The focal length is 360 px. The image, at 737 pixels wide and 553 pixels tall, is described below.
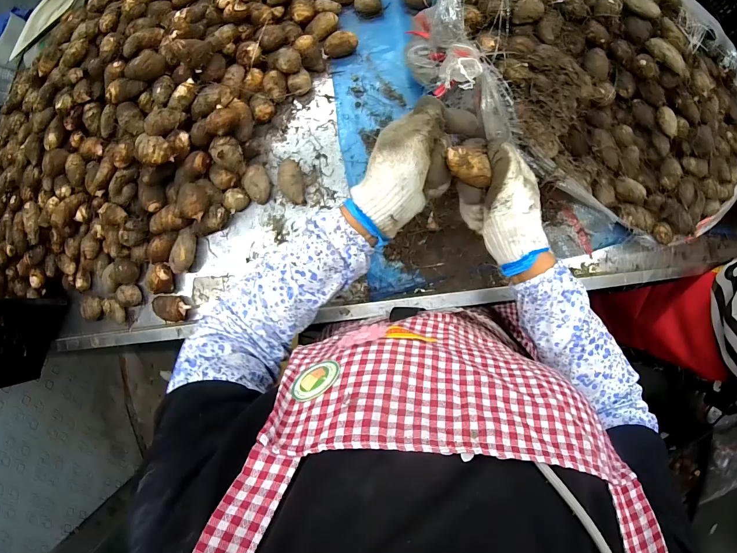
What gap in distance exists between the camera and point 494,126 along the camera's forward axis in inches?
15.08

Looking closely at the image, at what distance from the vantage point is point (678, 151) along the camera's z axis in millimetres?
361

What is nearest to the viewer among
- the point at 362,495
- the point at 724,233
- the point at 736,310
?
the point at 362,495

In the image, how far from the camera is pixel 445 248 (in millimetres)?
467

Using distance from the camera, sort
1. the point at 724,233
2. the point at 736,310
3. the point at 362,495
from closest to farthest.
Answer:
the point at 362,495 → the point at 736,310 → the point at 724,233

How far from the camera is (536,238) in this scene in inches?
12.27

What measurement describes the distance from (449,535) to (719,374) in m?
0.613

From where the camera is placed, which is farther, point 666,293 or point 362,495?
point 666,293

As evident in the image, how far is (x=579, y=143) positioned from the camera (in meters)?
0.433

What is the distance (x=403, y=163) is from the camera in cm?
31.0

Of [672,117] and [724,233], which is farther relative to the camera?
[724,233]

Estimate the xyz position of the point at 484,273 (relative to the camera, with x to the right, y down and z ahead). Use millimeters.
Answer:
(154, -5, 463)

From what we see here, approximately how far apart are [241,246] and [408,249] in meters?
0.240

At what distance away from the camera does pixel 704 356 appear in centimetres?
40.6

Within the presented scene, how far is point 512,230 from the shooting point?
0.309 meters

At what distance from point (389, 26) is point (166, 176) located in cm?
41.2

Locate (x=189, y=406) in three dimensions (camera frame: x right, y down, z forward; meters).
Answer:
(-0.133, 0.090, 0.225)

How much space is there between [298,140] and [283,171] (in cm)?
6.6

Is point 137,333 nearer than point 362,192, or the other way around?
point 362,192

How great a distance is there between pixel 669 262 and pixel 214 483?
2.227 feet

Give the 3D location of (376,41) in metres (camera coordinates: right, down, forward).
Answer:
(-0.001, -0.377, 0.488)

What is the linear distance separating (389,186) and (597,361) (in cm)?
26.1

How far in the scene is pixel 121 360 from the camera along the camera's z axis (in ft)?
4.562
